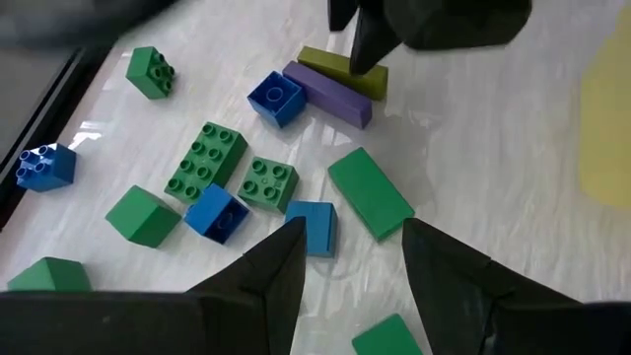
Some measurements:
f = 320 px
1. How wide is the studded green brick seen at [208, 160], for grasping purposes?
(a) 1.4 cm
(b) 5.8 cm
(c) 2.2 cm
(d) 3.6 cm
d
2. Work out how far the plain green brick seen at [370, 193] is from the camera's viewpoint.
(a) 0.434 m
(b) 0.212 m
b
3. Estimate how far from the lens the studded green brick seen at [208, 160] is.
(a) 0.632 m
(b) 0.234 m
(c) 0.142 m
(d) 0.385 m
b
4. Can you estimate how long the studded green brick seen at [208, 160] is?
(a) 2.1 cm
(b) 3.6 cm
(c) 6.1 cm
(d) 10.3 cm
c
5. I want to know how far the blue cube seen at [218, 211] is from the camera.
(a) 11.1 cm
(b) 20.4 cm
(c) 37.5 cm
b
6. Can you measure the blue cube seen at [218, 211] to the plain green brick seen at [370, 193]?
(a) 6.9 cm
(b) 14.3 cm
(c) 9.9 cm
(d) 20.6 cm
c
